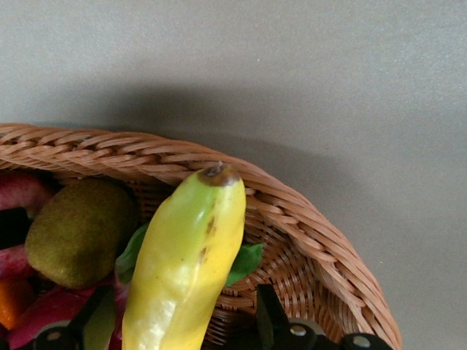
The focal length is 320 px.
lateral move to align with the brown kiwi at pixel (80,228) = left by 6.0cm
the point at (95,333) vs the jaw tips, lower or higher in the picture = lower
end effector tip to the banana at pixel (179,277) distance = 4.8cm
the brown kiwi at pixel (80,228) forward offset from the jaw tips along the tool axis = 2.0cm
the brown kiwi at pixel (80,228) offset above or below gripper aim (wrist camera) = up by 3.0cm
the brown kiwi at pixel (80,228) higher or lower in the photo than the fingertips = higher
